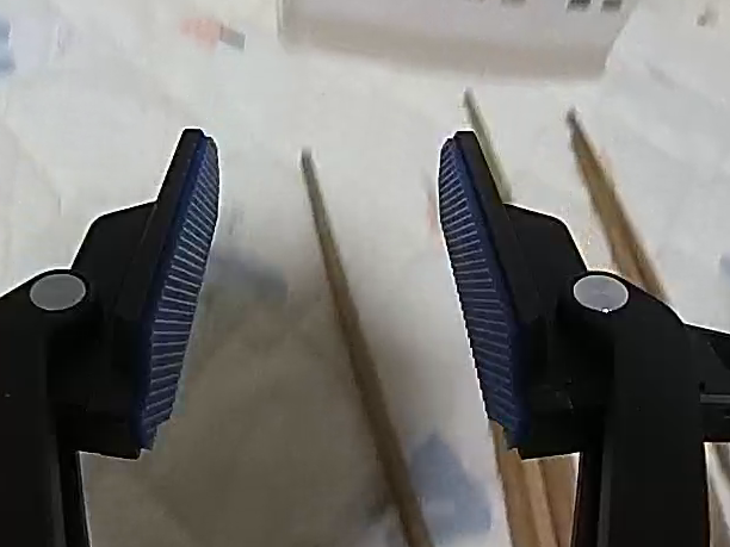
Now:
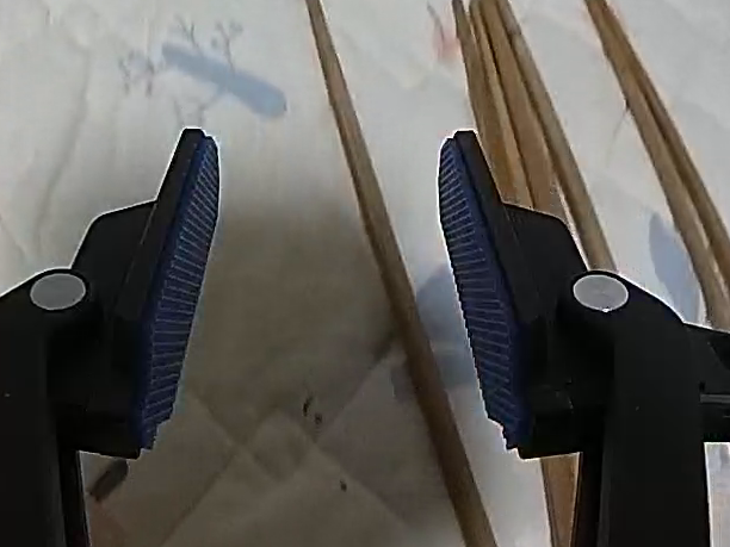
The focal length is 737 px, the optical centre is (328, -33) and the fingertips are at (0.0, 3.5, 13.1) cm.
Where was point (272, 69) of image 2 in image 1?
[273, 251]
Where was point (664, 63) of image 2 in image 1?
[651, 209]
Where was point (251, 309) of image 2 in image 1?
[259, 477]
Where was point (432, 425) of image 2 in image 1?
out of view
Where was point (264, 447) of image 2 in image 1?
out of view
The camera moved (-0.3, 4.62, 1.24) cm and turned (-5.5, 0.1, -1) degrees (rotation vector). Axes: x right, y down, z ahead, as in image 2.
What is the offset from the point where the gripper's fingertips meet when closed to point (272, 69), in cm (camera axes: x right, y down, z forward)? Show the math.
Match in image 1: (273, 251)
Lens distortion: too large to triangulate
Depth ≈ 26.7 cm
Right of the camera = (x - centre x) · depth / focal length = (272 - 328) · 26.7 / 737 = -2.0 cm
Down from the camera = (y - centre y) · depth / focal length = (69 - (-33)) · 26.7 / 737 = 3.7 cm
From the fingertips = (right, down, depth) - fingertips = (-2.0, 3.7, 26.7) - (0.0, 3.5, 13.1) = (-2.0, 0.2, 13.6) cm
Would the fingertips close on that exact spot? no
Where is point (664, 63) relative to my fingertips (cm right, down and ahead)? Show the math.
Match in image 1: (651, 209)
Lens distortion: too large to triangulate
Depth ≈ 32.8 cm
Right of the camera ≈ 16.3 cm
Down from the camera ≈ 4.7 cm
From the fingertips = (right, down, depth) - fingertips = (16.3, 4.7, 32.8) - (0.0, 3.5, 13.1) = (16.3, 1.2, 19.7) cm
Would the fingertips close on that exact spot? no
